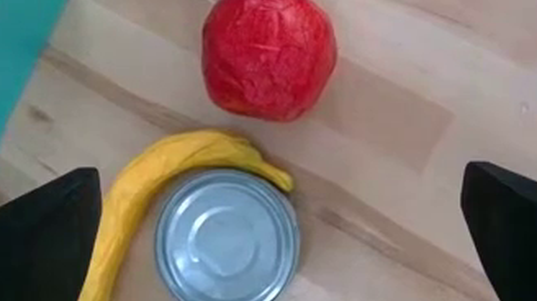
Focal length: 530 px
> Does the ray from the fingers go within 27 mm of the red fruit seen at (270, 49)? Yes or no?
Yes.
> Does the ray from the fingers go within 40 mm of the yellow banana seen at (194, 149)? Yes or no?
No.
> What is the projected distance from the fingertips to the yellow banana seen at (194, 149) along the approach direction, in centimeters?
19.8 cm.
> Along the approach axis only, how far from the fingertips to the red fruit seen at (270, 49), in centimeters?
17.3 cm.
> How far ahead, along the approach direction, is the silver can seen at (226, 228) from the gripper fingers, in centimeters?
17.2 cm.
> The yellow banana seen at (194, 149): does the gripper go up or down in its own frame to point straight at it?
Down.
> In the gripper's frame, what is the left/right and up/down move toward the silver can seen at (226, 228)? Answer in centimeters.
Left by 2.2 cm, down by 12.2 cm.
